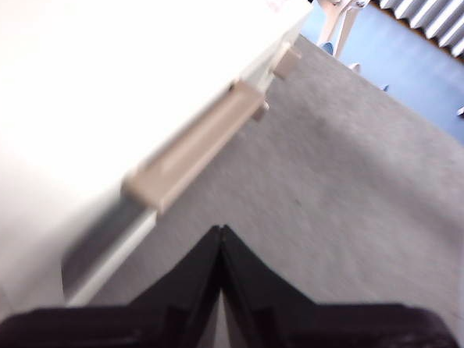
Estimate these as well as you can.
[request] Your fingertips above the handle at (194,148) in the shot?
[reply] No
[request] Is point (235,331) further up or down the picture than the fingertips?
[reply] Down
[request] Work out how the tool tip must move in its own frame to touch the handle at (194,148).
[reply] Left: 17 mm, up: 2 mm and forward: 113 mm
